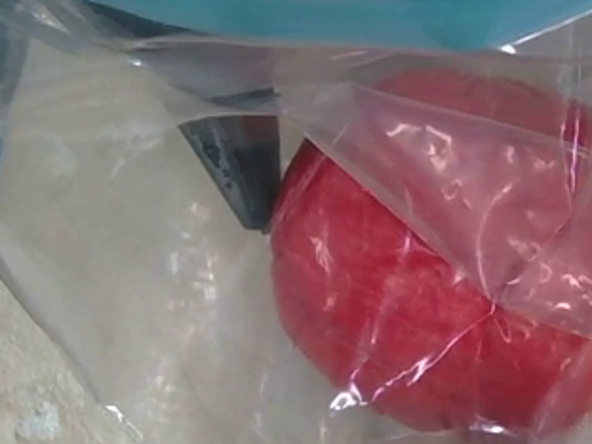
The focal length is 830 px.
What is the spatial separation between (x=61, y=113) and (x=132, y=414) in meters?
0.07

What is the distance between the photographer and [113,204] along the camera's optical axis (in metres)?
0.19

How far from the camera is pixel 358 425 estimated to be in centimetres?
17.7

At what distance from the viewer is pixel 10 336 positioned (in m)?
0.20

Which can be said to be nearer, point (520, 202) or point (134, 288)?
point (520, 202)

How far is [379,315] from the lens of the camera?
0.415 feet

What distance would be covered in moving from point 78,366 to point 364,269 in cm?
9.1

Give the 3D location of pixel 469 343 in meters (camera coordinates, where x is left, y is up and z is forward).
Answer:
(-0.026, -0.019, 0.123)

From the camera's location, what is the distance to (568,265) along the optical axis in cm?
12.0

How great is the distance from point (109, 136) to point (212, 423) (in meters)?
0.07

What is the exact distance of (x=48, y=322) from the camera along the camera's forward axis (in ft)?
0.64

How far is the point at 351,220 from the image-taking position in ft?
0.41

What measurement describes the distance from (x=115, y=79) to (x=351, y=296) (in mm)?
85

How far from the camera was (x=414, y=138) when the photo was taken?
0.12 metres

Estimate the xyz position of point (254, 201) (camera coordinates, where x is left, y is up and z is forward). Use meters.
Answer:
(0.006, 0.003, 0.132)

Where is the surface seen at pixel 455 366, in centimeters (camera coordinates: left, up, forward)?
(-2.4, -2.2, 12.5)

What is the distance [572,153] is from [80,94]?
112 millimetres

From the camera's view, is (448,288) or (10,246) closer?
(448,288)

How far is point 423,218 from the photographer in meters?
0.12

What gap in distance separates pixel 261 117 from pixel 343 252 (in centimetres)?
2.3
